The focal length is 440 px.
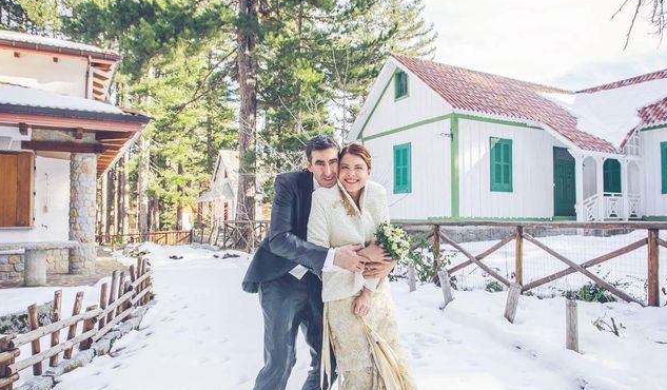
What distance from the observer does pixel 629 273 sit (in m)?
8.60

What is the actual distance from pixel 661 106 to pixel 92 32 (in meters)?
18.6

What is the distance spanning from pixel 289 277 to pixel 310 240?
29 cm

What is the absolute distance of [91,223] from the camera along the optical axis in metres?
10.6

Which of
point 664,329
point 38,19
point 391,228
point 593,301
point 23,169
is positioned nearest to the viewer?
point 391,228

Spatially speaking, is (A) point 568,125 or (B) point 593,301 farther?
(A) point 568,125

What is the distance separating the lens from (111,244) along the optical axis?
21889mm

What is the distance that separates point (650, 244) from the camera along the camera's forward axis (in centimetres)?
597

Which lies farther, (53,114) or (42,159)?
(42,159)

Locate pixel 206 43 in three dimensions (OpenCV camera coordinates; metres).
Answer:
(-4.37, -5.13, 14.95)

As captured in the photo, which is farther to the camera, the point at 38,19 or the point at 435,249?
the point at 38,19

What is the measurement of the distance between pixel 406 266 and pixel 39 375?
24.1 feet

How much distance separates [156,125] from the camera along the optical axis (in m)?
25.7

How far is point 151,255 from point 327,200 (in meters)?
15.4

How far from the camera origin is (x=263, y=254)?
2679 mm

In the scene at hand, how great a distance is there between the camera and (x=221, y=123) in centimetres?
3278

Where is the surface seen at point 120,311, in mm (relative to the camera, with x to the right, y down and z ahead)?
(-3331, 1817, 6638)

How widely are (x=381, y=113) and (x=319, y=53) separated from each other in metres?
3.11

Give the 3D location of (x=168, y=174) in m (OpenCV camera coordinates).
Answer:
(-10.70, -1.31, 27.84)

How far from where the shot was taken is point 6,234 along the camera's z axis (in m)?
8.76

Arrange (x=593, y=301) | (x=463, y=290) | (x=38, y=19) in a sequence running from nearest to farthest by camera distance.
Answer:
(x=593, y=301), (x=463, y=290), (x=38, y=19)

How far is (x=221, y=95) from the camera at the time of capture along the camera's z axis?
26.5m

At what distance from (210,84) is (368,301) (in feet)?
61.5
